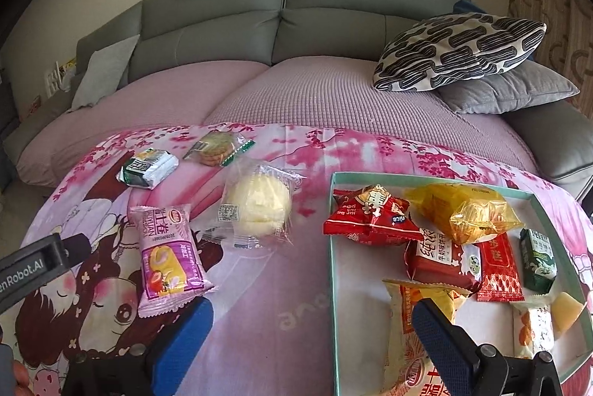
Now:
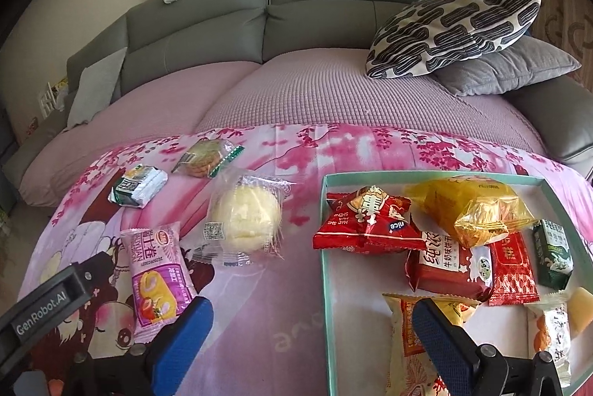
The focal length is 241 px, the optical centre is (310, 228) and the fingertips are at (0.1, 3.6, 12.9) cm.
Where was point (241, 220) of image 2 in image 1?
[256, 204]
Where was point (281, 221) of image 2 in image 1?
[291, 211]
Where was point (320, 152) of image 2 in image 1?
[327, 153]
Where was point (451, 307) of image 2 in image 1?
[445, 292]
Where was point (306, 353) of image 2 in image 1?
[310, 332]
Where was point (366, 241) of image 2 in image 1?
[371, 230]
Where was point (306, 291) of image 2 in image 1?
[311, 276]
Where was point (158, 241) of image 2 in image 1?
[170, 219]
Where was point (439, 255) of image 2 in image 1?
[433, 249]
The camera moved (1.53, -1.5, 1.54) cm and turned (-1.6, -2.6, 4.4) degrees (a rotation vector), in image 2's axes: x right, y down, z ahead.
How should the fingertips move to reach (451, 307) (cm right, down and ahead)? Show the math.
Match in image 1: (445, 292)
Lens distortion: too large to triangulate
Depth by eye ≈ 11.7 cm
Right of the camera ≈ 8.2 cm
Down from the camera ≈ 4.6 cm
From the fingertips = (right, down, depth) - fingertips = (8.2, 4.6, 11.7) - (0.1, 3.6, 12.9) = (8.1, 1.0, -1.2) cm
If I closed now, would that point be between the fingertips? no
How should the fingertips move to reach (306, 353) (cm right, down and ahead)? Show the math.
Match in image 1: (310, 332)
Lens distortion: too large to triangulate
Depth by eye ≈ 14.6 cm
Right of the camera ≈ -0.3 cm
Down from the camera ≈ 8.4 cm
From the fingertips = (right, down, depth) - fingertips = (-0.3, 8.4, 14.6) - (0.1, 3.6, 12.9) = (-0.4, 4.8, 1.7) cm
If I closed now, would that point be between the fingertips? no
